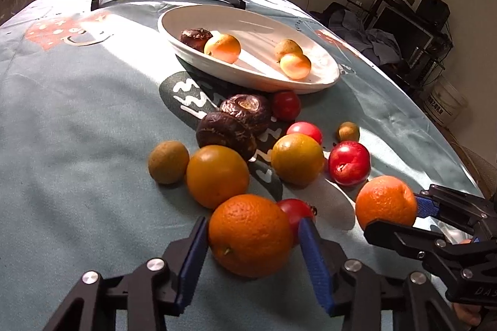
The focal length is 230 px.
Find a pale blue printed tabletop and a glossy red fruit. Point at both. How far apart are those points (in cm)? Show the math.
Pale blue printed tabletop: pixel (66, 136), depth ≈ 13.2 cm
Glossy red fruit: pixel (348, 162), depth ≈ 17.6 cm
Difference in the image plane ≈ 22.2 cm
Depth difference = 17.6 - 13.2 = 4.4 cm
Straight-line distance = √(difference in the image plane² + depth difference²) = √(22.2² + 4.4²) = 22.6 cm
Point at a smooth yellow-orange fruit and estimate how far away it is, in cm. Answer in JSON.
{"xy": [217, 175], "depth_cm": 12.5}
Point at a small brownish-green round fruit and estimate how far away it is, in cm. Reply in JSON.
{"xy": [167, 162], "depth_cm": 13.0}
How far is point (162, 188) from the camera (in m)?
0.14
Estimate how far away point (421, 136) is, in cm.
30.4
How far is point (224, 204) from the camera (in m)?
0.11
